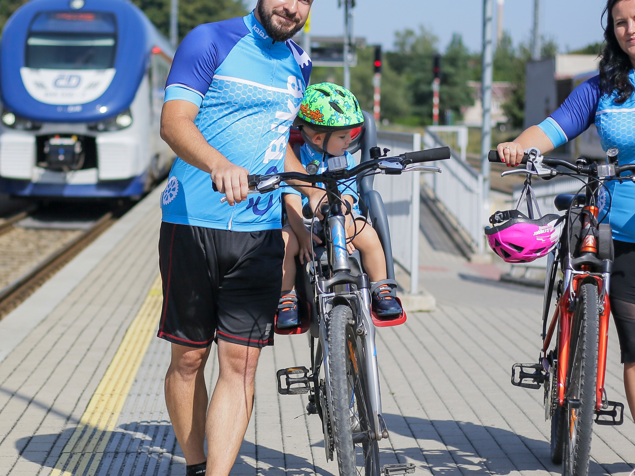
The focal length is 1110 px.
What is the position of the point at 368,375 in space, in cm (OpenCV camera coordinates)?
(16, 45, 365)

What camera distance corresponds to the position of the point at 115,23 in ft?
59.3

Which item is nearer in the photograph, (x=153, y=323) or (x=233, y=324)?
(x=233, y=324)

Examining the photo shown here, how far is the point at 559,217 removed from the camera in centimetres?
442

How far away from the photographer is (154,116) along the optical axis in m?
20.1

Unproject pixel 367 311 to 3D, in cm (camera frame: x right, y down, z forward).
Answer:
(16, 24, 373)

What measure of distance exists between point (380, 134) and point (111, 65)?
5009mm

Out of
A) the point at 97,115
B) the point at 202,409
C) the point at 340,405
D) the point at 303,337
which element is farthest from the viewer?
the point at 97,115

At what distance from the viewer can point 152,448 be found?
514cm

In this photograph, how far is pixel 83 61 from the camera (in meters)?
17.7

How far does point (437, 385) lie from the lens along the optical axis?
21.3 feet

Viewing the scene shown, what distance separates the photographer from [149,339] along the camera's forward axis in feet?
25.1

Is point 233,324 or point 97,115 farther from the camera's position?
point 97,115

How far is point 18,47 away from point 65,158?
6.74 ft

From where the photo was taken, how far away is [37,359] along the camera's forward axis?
6.97 metres

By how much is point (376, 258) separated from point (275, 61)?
57.8 inches

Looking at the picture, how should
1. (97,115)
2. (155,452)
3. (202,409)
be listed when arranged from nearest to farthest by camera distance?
(202,409)
(155,452)
(97,115)

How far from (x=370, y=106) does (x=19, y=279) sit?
64769 mm

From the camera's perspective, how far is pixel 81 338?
7672 millimetres

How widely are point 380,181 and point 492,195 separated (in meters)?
16.1

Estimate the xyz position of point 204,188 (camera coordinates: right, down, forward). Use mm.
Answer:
(-399, -173, 3901)

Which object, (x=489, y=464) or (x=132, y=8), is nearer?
(x=489, y=464)

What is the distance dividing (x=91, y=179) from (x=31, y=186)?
0.95 m
